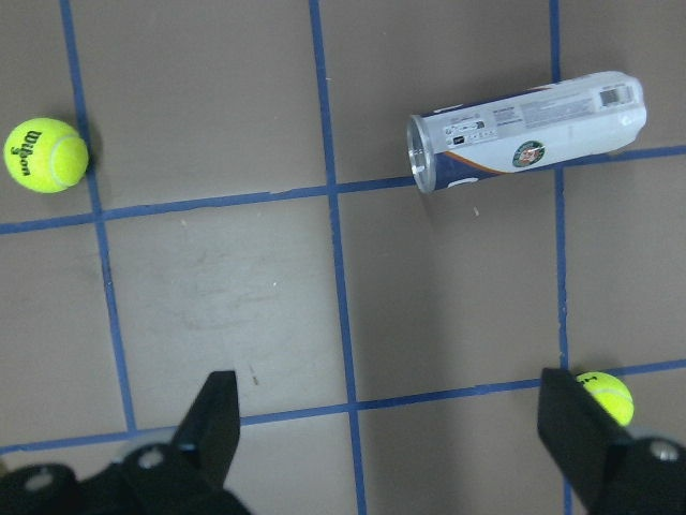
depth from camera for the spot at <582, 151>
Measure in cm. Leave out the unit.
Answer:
47.0
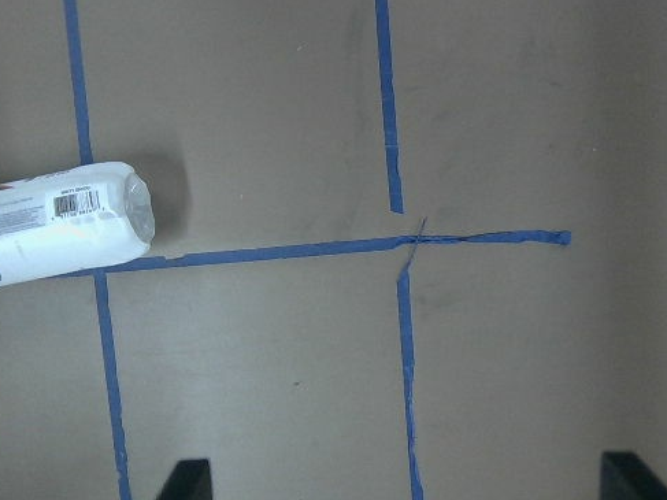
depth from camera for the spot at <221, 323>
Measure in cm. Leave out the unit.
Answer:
52.1
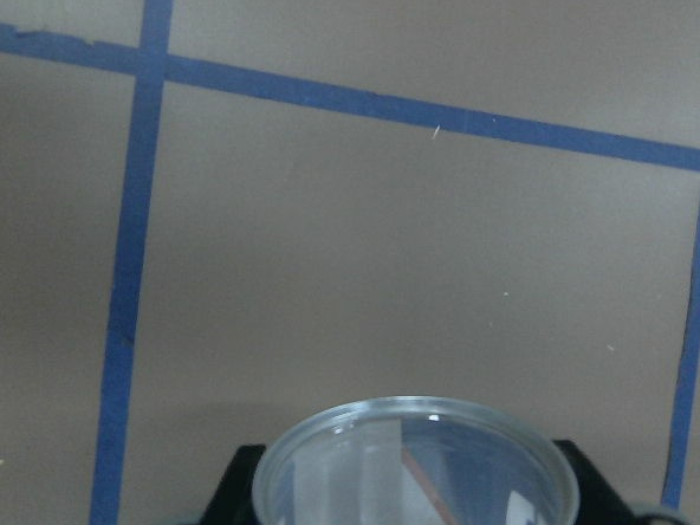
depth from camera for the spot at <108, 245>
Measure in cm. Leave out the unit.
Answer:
20.0
